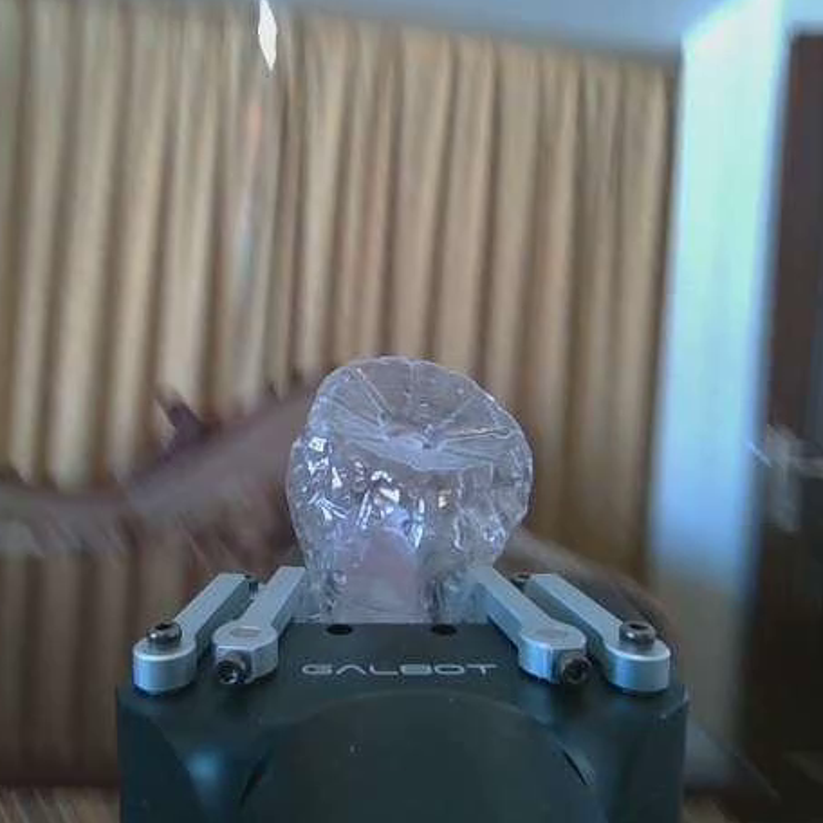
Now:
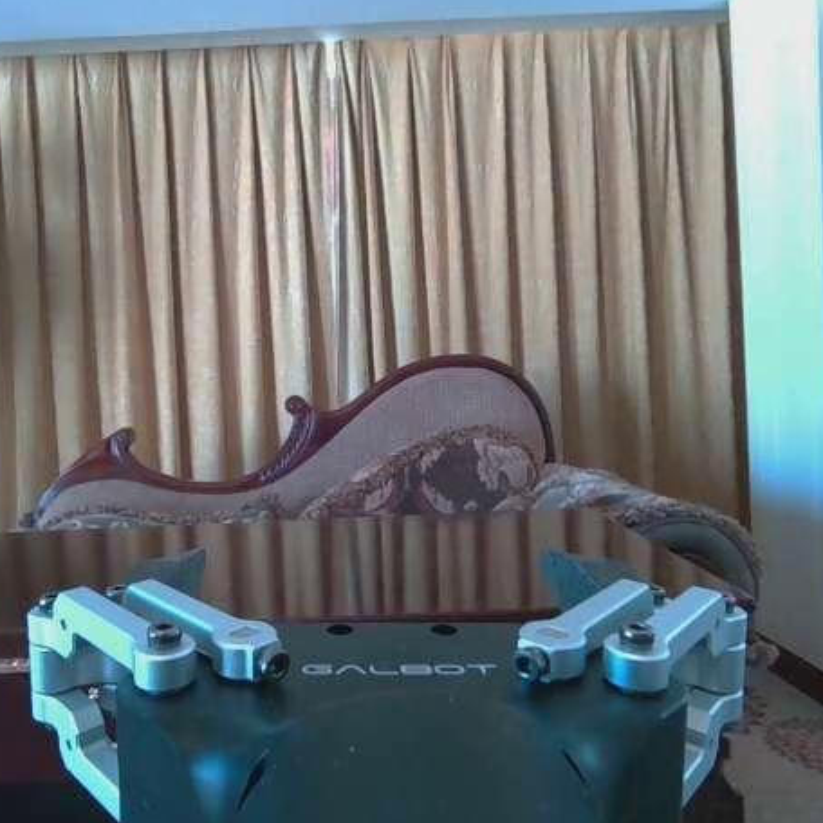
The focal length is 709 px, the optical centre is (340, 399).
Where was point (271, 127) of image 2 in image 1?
[191, 96]
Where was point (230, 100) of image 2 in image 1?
[149, 58]
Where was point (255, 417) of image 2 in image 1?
[132, 418]
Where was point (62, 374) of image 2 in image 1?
out of view
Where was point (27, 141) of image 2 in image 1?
out of view
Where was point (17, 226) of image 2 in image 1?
out of view
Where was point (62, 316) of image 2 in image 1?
out of view
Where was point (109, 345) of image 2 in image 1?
out of view
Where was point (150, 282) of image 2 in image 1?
[29, 247]
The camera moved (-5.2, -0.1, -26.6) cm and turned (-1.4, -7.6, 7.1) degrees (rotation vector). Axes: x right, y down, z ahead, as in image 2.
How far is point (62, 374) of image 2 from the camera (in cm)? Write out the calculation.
Same point in image 1: out of view, so can't triangulate
Depth by eye ≈ 280.1 cm
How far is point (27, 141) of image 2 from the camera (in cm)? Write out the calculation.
Same point in image 1: out of view, so can't triangulate
Depth by eye ≈ 275.9 cm
